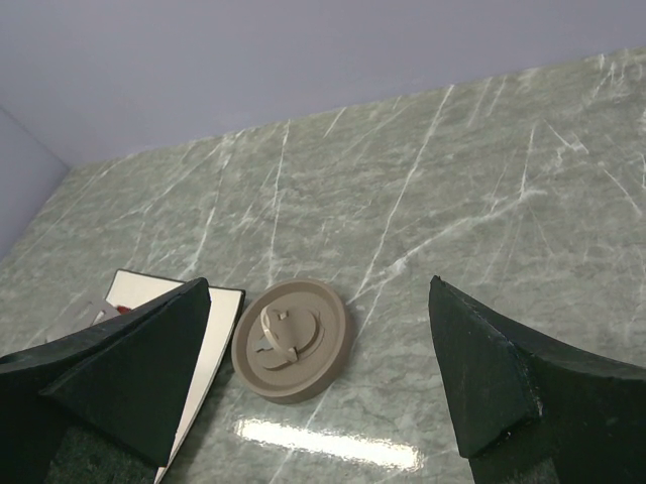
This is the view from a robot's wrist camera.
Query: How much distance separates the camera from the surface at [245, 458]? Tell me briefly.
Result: Close to 0.325 m.
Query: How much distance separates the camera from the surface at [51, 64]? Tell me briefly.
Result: Close to 0.638 m.
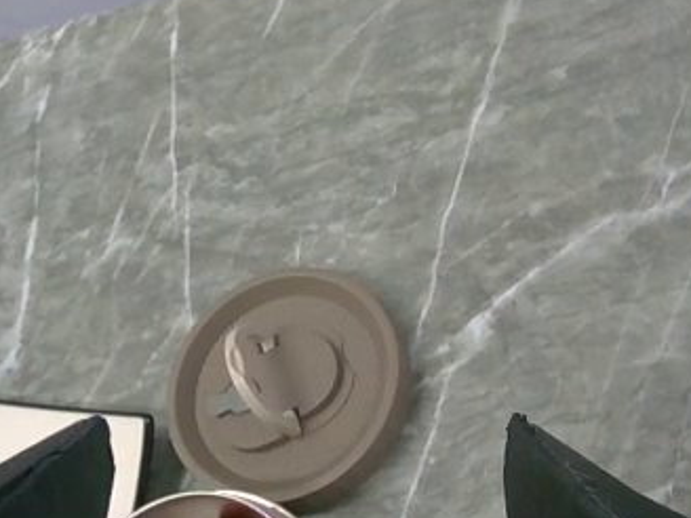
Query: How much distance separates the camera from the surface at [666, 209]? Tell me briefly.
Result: Close to 0.370 m.
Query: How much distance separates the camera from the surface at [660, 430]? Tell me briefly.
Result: Close to 0.324 m.
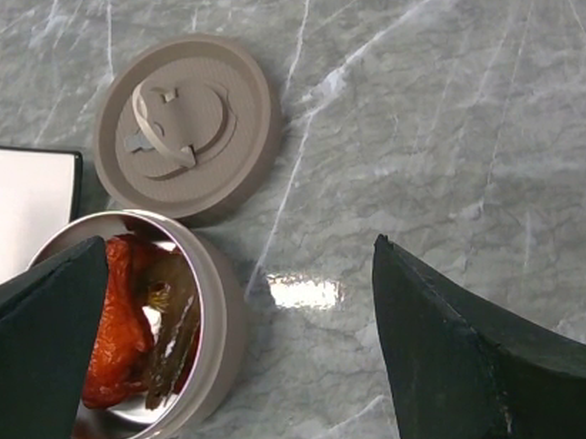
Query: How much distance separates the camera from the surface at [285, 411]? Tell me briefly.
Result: Close to 0.285 m.
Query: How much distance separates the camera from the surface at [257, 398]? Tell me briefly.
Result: Close to 0.290 m.
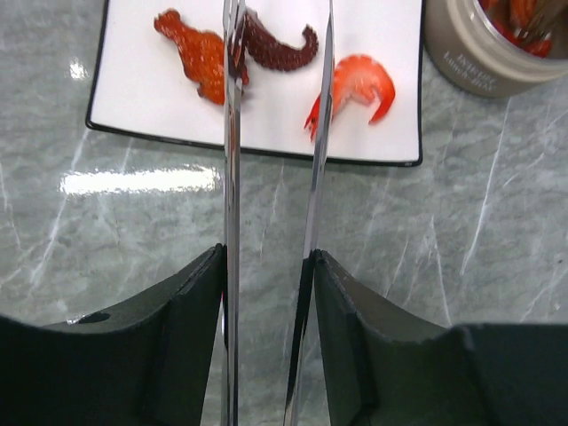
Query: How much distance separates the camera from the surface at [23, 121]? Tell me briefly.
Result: Close to 0.223 m.
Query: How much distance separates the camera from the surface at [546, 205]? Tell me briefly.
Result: Close to 0.270 m.
